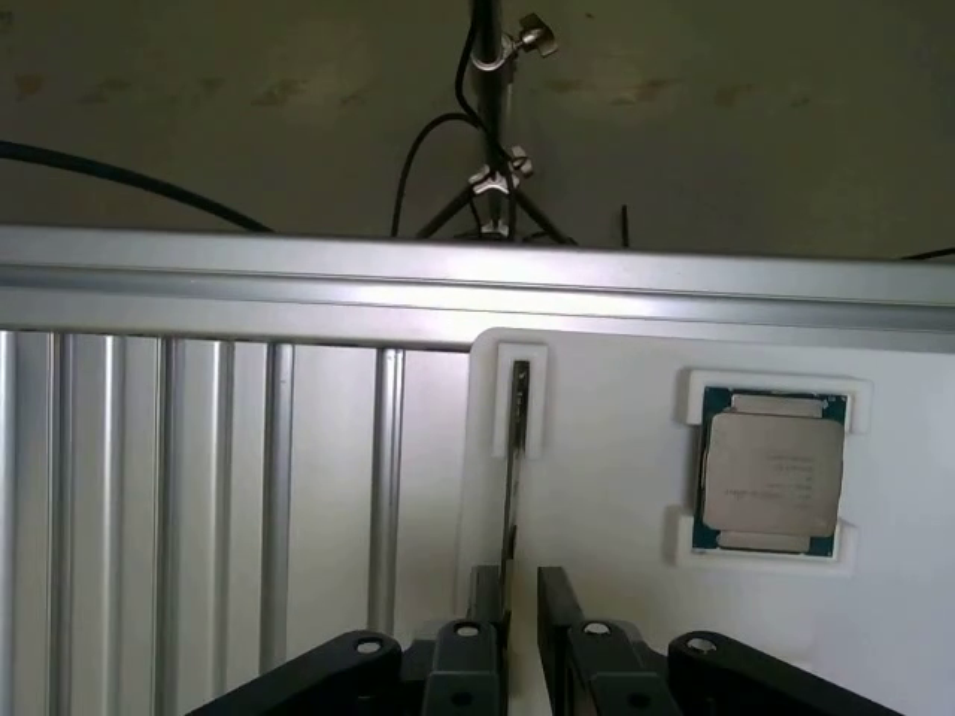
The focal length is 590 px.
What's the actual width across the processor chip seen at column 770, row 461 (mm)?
43 mm
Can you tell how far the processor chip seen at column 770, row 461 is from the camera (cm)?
18.4 cm
